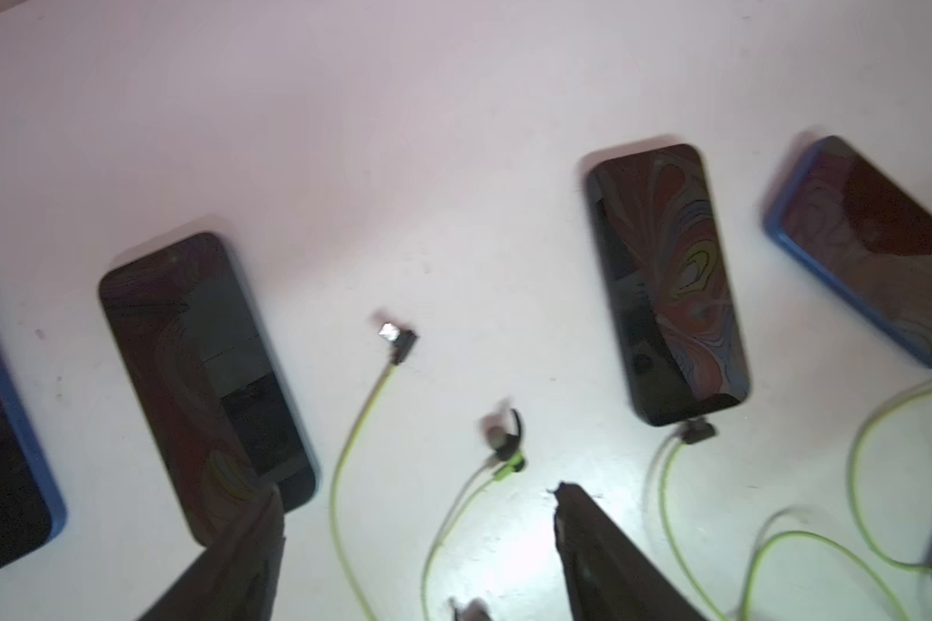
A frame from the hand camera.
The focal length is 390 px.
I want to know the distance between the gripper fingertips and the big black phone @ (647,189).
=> 21.7cm.
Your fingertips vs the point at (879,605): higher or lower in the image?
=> Higher.
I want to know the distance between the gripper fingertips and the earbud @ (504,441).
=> 13.2cm.
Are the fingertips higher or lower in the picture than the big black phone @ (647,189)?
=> Lower.
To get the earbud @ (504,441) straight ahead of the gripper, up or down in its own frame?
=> Down.
